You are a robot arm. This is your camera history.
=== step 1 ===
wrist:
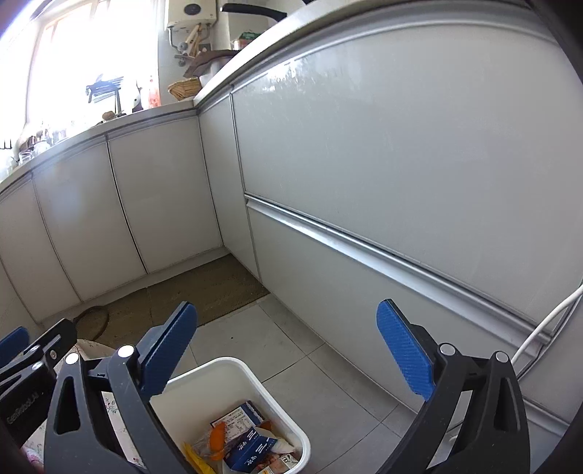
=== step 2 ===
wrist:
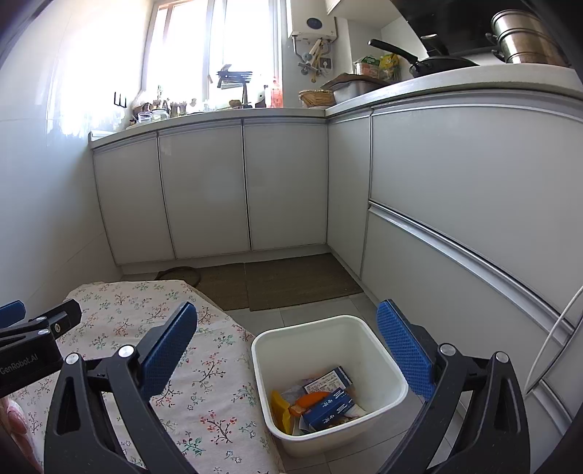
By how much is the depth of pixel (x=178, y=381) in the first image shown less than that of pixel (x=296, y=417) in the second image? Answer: 0.086 metres
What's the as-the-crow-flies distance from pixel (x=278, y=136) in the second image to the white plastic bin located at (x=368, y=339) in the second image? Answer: 0.882 metres
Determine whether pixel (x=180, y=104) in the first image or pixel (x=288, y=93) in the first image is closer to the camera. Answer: Pixel (x=288, y=93) in the first image
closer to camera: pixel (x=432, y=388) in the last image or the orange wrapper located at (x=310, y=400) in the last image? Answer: Pixel (x=432, y=388) in the last image
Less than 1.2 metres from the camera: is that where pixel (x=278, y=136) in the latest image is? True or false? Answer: True
